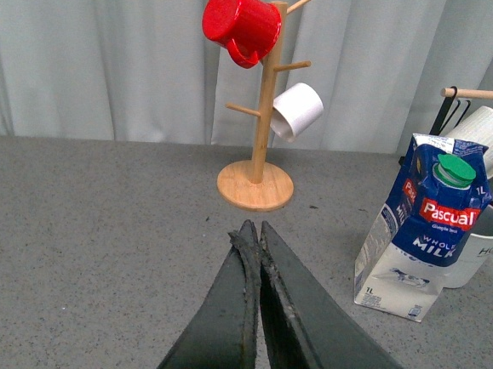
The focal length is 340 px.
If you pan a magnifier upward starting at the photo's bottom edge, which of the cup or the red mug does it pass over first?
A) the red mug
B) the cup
B
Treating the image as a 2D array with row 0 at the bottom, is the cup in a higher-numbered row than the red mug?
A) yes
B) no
B
